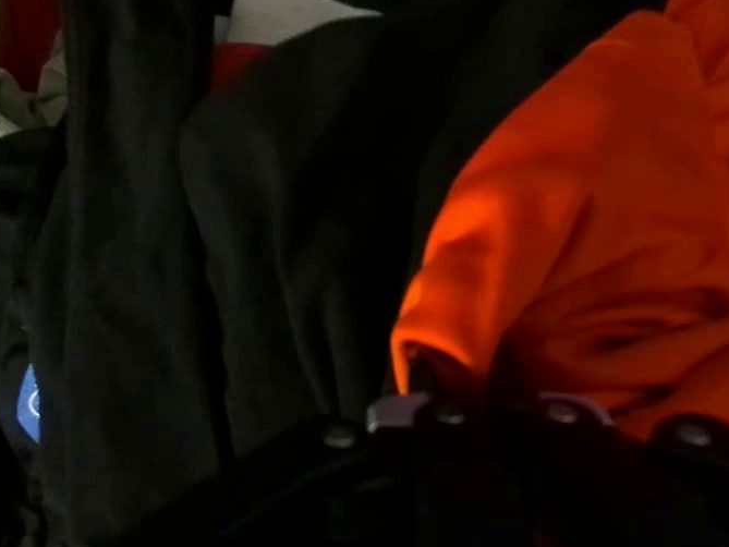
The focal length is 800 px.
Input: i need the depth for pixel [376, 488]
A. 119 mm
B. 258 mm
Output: A. 119 mm
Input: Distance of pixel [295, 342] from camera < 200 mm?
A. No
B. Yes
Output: A. No
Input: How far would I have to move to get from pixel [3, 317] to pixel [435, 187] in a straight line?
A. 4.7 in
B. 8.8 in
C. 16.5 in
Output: B. 8.8 in
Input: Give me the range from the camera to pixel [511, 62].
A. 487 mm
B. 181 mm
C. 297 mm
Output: C. 297 mm
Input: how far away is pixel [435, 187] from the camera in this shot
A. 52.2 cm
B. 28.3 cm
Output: B. 28.3 cm
